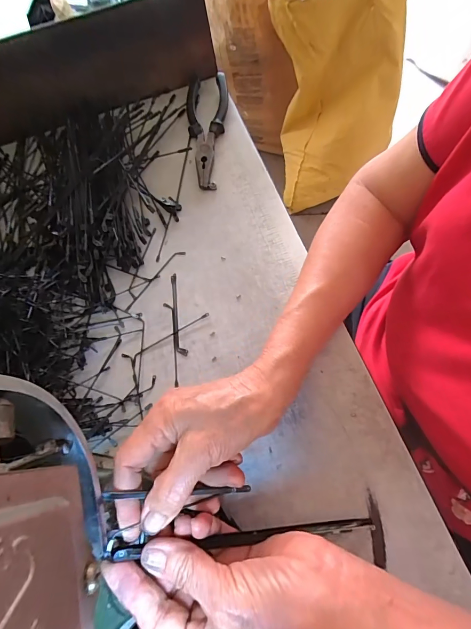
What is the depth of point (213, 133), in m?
0.424
